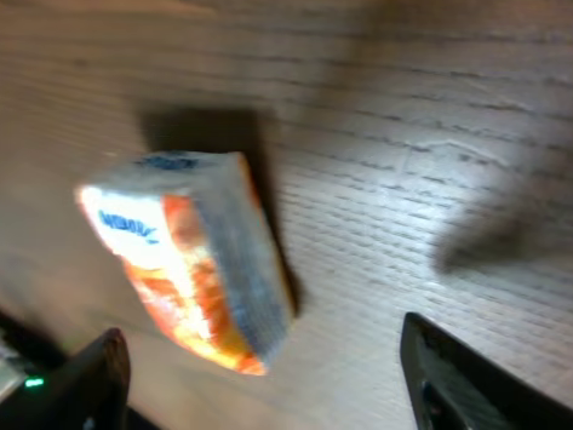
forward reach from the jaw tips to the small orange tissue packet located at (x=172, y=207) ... 1.6 centimetres
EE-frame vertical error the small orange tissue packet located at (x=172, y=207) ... Up 3.2 centimetres
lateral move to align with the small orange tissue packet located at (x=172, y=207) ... Left 2.0 centimetres
